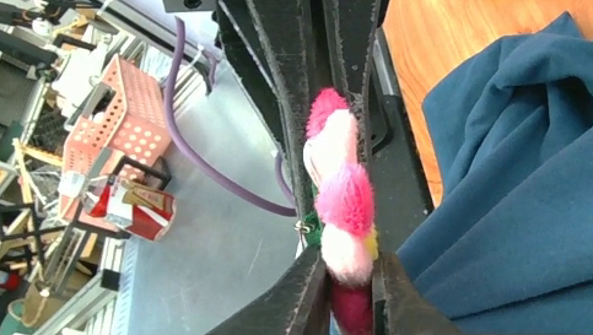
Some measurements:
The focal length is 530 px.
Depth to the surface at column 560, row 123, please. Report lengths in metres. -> 0.270 m
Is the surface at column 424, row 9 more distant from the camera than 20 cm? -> yes
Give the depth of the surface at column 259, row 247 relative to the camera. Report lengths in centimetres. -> 53.9 cm
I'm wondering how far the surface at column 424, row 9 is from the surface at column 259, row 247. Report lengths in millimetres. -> 284 mm
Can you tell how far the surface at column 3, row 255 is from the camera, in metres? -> 3.249 m
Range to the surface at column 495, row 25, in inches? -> 16.3 in
